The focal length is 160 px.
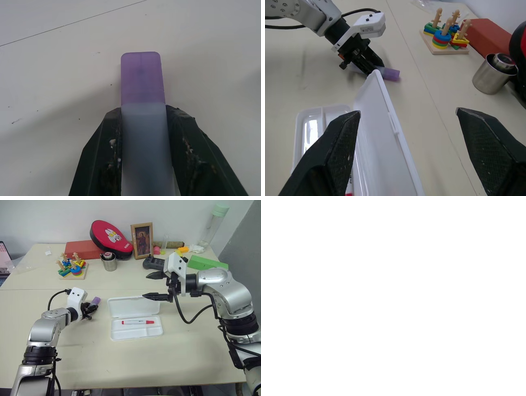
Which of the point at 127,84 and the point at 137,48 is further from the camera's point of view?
the point at 137,48

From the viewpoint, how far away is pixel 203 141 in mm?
63

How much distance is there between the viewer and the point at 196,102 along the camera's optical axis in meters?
0.107

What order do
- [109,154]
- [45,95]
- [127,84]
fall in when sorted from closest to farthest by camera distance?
1. [109,154]
2. [127,84]
3. [45,95]

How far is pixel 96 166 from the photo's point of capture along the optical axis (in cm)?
5.7

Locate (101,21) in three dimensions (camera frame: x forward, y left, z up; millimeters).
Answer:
(136, 24, 67)

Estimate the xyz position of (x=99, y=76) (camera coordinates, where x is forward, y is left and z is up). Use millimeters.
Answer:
(115, 22, 16)

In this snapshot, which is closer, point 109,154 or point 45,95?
point 109,154

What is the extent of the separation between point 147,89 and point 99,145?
1.58 inches

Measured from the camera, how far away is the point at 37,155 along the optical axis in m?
0.095

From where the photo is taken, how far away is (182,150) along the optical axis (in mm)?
65

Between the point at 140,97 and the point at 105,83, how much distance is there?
0.119 feet

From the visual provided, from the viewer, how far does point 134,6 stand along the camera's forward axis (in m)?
0.142

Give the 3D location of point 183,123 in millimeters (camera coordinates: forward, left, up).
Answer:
(71, -24, -11)

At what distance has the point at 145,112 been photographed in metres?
0.083

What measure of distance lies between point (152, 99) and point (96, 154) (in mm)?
41

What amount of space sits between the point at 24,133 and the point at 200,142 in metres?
0.101

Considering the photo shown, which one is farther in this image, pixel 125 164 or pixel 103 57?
pixel 103 57

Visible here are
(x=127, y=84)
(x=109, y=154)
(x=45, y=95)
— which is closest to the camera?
(x=109, y=154)

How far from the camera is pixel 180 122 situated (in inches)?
2.82

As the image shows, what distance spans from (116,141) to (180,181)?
0.109 feet

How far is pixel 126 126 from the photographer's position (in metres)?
0.082
